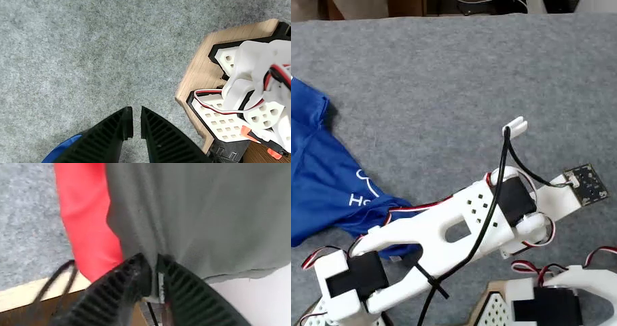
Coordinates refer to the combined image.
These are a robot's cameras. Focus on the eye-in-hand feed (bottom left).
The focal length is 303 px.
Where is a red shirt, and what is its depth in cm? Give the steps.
Pixel: (78, 168)
Edge pixels: (55, 175), (105, 170)
Span in pixels = √((105 - 55)² + (175 - 170)²) = 50 px
True span ≈ 2.6 cm
Depth = focal length × true span / span in pixels = 303 × 2.6 / 50 = 15.8 cm
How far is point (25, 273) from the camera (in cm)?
17.0
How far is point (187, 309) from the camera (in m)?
0.099
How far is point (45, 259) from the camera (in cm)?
17.2
